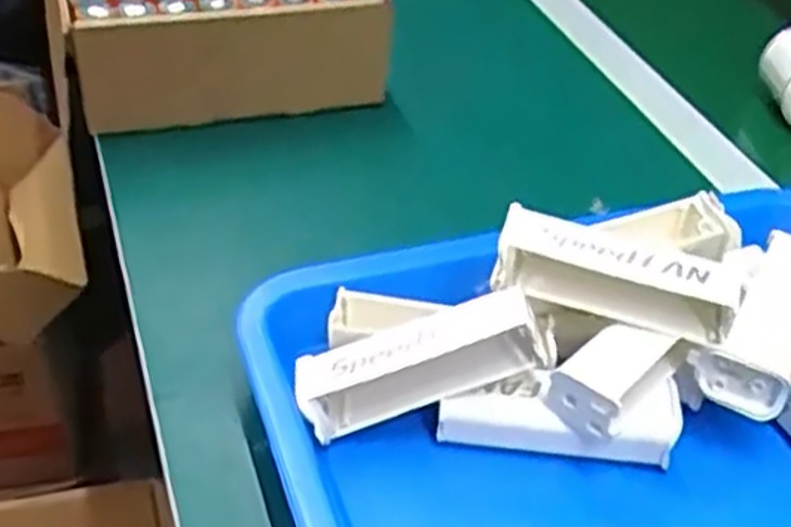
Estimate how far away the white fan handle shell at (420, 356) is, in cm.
40.2
